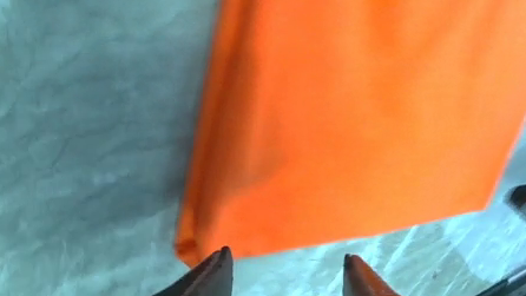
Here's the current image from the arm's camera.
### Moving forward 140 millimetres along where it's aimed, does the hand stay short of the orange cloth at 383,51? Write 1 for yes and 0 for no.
0

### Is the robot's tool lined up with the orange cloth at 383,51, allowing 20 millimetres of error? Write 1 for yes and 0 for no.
0

